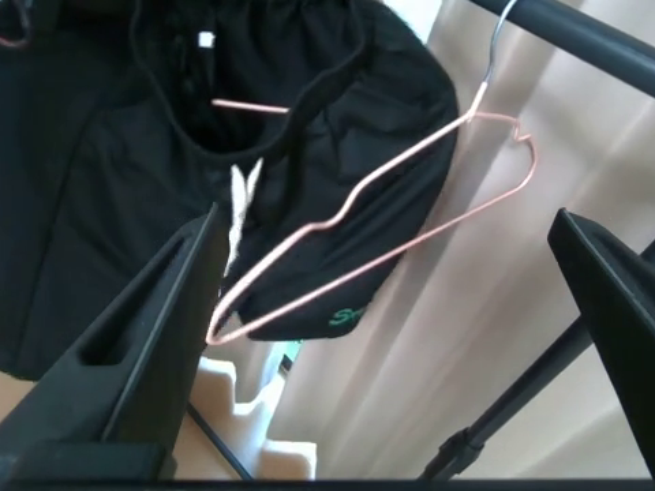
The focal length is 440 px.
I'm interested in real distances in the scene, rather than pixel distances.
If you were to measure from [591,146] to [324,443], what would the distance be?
3.201 ft

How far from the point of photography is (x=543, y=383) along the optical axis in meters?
0.367

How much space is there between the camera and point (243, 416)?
1279mm

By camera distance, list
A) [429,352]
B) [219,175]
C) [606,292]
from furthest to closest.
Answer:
[429,352], [219,175], [606,292]

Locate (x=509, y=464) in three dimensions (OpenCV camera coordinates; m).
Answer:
(0.327, 0.394, 0.766)

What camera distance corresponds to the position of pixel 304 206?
1.578 feet

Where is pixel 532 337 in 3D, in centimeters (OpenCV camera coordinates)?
(28.5, 12.8, 59.2)

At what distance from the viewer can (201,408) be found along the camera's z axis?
126.5cm

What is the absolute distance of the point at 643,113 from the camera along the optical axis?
436mm

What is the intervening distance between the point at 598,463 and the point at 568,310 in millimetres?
274

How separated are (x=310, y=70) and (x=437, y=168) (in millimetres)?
169

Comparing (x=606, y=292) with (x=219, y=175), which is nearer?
(x=606, y=292)

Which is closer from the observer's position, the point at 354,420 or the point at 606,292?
the point at 606,292

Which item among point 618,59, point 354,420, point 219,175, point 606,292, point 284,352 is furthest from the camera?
point 284,352

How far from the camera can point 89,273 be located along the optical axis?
21.51 inches

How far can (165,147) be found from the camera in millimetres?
450

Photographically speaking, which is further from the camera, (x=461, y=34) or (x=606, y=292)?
(x=461, y=34)

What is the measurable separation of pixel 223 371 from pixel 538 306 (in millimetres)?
1035

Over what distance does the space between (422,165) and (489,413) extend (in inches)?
10.39

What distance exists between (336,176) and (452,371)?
47.0cm

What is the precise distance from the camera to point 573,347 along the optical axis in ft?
1.116

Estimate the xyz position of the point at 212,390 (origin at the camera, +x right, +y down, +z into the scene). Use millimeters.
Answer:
(-334, 425, 1312)

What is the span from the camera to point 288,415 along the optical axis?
115.0 cm
